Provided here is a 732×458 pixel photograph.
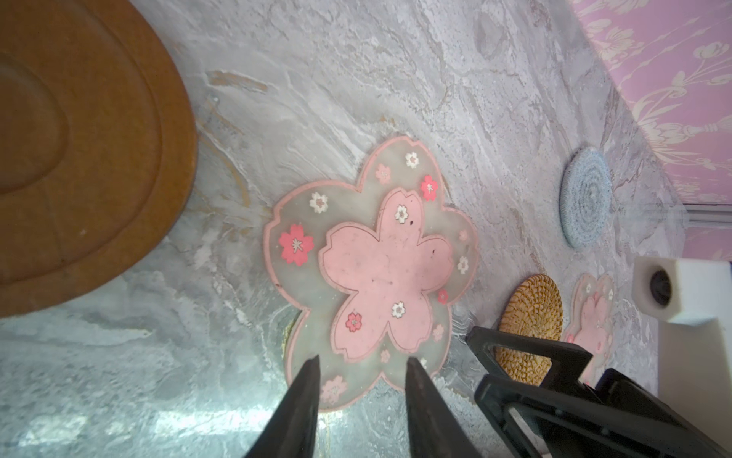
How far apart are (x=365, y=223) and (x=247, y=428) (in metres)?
0.111

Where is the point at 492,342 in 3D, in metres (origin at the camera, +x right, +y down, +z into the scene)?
(0.097, 0.083, 0.193)

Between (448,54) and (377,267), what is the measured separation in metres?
0.140

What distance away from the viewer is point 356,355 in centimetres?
15.1

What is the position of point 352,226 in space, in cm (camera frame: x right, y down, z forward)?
(-0.6, 0.1, 14.2)

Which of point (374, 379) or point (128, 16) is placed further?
point (374, 379)

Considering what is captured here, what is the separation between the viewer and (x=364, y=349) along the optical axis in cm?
15.4

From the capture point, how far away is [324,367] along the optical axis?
0.142 metres

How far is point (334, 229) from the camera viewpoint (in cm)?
13.7

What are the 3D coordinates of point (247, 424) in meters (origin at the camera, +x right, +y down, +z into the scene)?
(-0.056, 0.091, 0.124)

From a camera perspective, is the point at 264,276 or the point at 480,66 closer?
the point at 264,276

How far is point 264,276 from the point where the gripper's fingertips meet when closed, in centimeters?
6.1

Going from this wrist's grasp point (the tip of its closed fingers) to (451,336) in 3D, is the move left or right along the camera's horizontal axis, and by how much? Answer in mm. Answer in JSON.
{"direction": "right", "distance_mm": 67}

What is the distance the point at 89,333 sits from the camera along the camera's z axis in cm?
9.4

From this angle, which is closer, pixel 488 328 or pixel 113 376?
pixel 113 376

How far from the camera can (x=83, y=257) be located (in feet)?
0.278

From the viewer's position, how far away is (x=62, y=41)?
79mm

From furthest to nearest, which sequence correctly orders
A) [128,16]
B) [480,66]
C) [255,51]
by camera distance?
[480,66] > [255,51] > [128,16]

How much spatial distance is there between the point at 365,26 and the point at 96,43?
0.375 ft

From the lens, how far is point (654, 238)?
1.411 feet

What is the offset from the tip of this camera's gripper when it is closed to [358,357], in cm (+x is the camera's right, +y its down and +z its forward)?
(-0.2, 2.3, 5.8)

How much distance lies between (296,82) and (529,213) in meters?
0.222

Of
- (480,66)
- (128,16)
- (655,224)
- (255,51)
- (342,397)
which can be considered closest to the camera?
(128,16)

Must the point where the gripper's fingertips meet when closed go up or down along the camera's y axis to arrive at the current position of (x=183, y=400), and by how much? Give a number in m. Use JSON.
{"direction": "down", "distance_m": 0.020}

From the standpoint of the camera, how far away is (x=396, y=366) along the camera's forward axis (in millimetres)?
168

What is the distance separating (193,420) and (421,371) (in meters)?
0.105

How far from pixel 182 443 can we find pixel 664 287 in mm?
251
